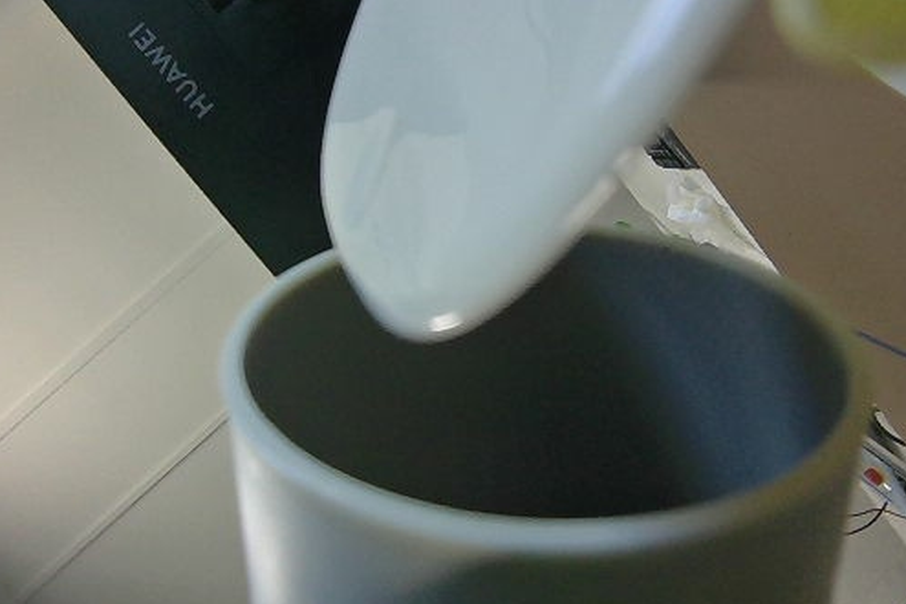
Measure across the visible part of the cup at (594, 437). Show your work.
True size ~ 7.5 cm
Edges: (233, 437), (859, 437)
Size in the image = 859 - 233 = 626 px
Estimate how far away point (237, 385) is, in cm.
10.4
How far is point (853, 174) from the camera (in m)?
0.535
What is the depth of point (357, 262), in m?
0.100
